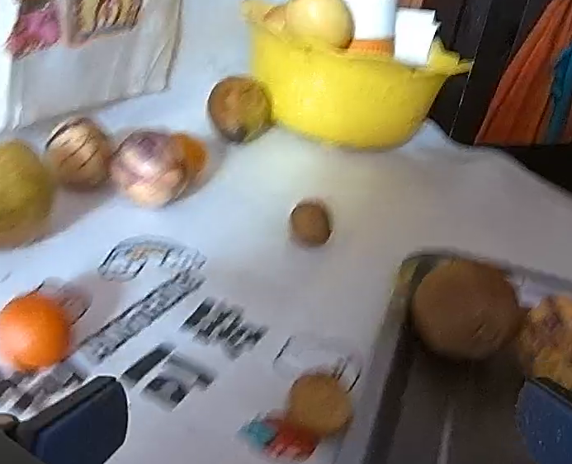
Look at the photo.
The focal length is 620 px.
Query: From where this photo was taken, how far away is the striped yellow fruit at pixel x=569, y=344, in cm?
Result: 27.3 cm
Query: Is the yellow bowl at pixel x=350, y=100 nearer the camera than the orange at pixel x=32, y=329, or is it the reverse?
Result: The orange
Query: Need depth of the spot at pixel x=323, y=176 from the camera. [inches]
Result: 19.0 in
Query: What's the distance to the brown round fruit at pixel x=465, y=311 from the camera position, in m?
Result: 0.290 m
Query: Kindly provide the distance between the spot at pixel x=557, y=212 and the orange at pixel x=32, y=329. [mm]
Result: 473 mm
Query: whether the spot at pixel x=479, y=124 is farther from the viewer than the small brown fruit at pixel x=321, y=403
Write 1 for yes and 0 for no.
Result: 1
